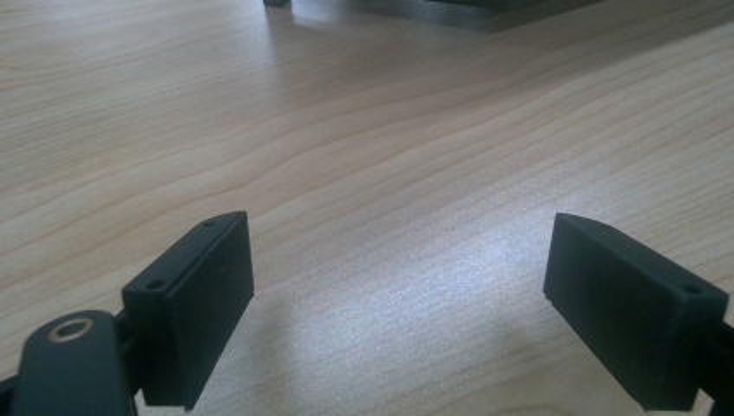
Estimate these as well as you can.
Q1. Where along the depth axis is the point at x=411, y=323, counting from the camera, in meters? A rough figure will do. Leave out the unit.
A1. 0.08

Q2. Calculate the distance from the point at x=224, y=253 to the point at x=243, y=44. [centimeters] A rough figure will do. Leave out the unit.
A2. 12

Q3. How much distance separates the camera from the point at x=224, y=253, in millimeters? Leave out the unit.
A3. 66

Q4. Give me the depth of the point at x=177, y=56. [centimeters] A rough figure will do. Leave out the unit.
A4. 15

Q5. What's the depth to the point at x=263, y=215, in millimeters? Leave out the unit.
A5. 101

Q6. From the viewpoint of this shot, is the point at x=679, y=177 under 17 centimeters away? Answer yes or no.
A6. Yes

